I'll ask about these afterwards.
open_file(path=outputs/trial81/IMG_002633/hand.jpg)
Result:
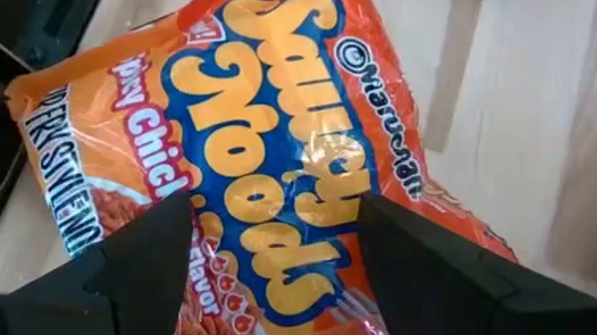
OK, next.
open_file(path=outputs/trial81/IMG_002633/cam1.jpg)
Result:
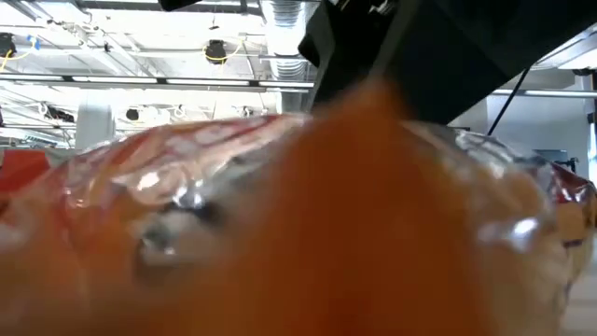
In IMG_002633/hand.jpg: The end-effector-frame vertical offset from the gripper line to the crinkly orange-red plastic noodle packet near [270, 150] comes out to 0.02 m up.
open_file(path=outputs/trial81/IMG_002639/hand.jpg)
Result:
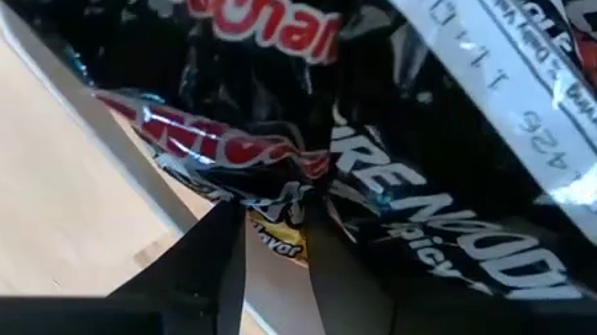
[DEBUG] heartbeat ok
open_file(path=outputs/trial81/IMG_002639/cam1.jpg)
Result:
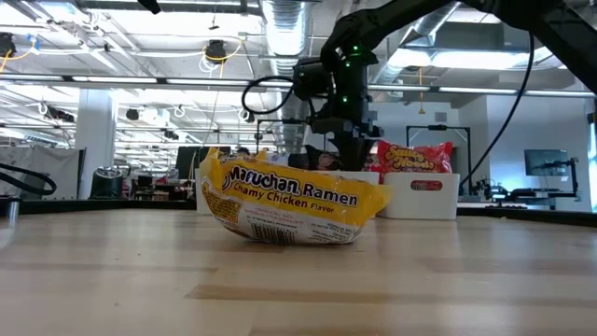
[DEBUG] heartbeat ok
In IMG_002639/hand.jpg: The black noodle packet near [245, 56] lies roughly 0.06 m from the fingertips.
